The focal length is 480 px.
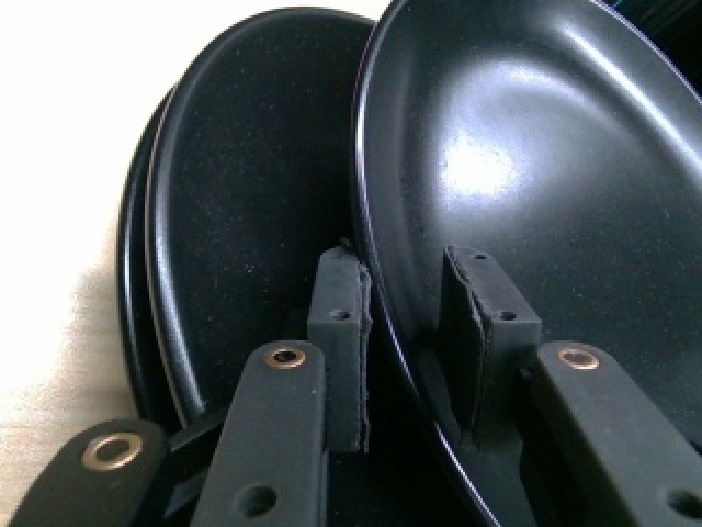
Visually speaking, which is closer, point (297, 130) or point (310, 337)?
point (310, 337)

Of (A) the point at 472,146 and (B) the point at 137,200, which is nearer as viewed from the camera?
(B) the point at 137,200

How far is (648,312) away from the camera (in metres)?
0.190

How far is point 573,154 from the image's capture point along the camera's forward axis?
0.201 metres

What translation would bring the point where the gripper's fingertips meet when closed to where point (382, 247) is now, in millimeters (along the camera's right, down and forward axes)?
(-6, -11, -9)

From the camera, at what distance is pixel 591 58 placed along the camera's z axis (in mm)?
212

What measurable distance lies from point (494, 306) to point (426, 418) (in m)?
0.026

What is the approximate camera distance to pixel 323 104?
14.5 centimetres

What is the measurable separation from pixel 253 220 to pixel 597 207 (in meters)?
0.155

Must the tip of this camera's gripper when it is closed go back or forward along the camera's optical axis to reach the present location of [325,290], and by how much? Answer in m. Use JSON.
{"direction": "back", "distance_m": 0.027}

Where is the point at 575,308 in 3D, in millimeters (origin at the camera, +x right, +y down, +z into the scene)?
(84, 17, 176)

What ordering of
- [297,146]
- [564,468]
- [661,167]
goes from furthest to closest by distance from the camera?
[661,167], [297,146], [564,468]

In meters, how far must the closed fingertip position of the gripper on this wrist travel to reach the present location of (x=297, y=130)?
0.057

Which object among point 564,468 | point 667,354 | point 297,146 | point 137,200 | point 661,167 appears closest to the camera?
point 564,468

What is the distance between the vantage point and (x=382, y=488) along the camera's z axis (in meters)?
0.094

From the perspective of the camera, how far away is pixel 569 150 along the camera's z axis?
0.201m

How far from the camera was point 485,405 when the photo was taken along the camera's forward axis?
0.250ft

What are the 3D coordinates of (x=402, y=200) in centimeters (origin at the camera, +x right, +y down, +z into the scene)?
(1.4, -1.7, 13.1)

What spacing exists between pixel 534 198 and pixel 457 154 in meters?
0.039

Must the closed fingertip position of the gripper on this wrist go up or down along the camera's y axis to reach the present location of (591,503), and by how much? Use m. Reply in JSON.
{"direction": "down", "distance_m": 0.019}

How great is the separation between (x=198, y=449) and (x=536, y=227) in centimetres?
15.2

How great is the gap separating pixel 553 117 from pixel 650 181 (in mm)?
60

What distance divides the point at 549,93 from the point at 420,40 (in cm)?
7.4

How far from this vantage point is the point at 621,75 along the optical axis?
8.56 inches

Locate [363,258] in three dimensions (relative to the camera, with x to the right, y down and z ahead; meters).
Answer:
(0.003, -0.001, 0.099)

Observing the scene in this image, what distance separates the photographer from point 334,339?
2.97 inches

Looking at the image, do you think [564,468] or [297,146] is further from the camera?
[297,146]
